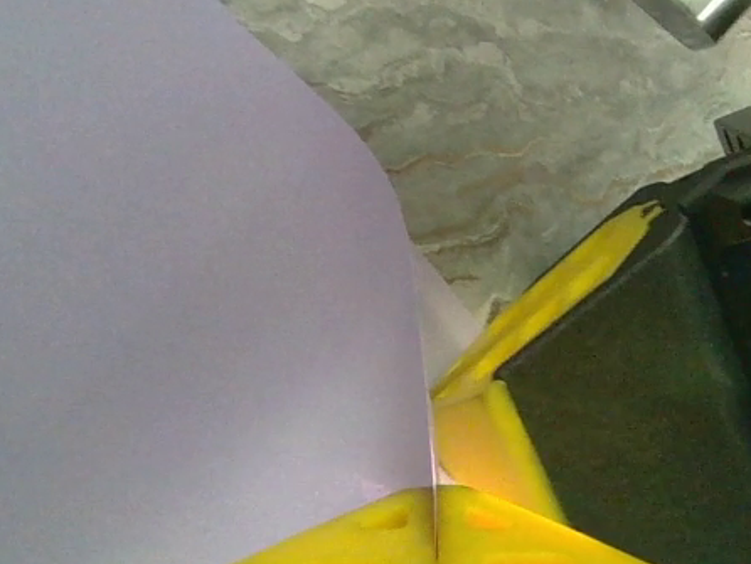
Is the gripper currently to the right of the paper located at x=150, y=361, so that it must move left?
yes
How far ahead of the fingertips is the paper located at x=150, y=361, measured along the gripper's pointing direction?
3.2 centimeters
